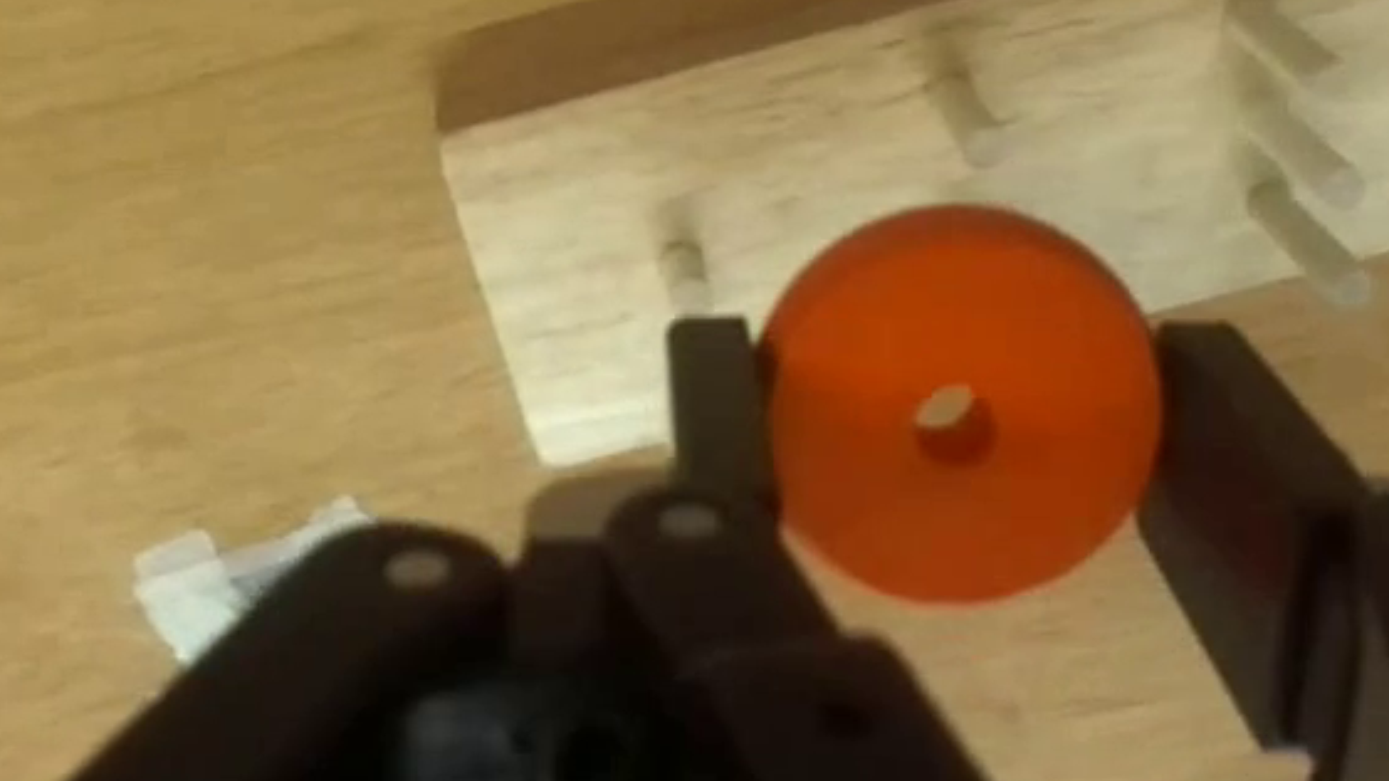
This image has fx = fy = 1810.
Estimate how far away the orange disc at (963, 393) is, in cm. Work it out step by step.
Actual span ~ 3.5 cm
Edges: (943, 209), (986, 599)
Span in pixels = sqrt((986 - 943)**2 + (599 - 209)**2) = 392 px
Distance from the camera = focal length * actual span / span in pixels = 1810 * 3.5 / 392 = 16.2 cm
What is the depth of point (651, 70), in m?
0.240
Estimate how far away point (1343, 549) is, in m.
0.127
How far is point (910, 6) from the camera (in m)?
0.238
